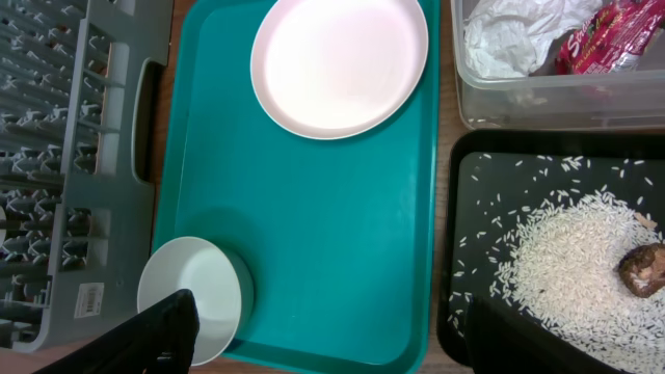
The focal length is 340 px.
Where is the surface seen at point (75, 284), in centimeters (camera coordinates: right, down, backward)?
(-24.4, 9.5, -32.1)

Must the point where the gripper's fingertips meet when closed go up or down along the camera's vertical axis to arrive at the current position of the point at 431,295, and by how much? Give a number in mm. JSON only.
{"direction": "down", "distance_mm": 61}

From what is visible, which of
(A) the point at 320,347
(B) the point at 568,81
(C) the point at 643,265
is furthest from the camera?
(A) the point at 320,347

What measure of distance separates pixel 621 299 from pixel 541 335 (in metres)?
0.276

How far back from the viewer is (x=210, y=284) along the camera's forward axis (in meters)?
0.365

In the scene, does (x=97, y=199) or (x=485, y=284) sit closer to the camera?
(x=485, y=284)

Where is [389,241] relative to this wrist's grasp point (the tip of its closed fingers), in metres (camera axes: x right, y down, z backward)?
(0.057, 0.018, -0.226)

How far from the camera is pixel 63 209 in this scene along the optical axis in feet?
1.029

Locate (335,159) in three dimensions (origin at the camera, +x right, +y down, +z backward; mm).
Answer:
(6, -27, -347)

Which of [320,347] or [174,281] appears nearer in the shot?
[320,347]

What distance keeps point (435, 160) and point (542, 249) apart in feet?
0.380

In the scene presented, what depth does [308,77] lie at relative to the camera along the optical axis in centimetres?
36.2

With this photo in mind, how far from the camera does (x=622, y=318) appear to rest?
260 mm

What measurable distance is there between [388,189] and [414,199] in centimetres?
2.6

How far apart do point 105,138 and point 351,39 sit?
0.931 ft

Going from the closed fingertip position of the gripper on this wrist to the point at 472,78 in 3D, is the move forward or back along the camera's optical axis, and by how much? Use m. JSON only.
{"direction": "forward", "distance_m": 0.131}

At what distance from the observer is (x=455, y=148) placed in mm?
311

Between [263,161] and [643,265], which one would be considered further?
[263,161]

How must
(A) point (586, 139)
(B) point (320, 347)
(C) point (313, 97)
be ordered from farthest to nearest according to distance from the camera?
(C) point (313, 97), (B) point (320, 347), (A) point (586, 139)

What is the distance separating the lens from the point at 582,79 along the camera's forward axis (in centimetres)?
20.7

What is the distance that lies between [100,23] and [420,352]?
45.1cm

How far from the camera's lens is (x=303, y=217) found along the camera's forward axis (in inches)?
13.74

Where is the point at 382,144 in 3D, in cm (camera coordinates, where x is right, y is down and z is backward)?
(5.3, -4.0, -33.5)

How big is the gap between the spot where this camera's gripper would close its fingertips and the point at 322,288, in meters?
0.248

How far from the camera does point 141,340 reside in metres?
0.068

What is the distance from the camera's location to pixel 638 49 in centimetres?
26.6

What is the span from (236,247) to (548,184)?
0.308 meters
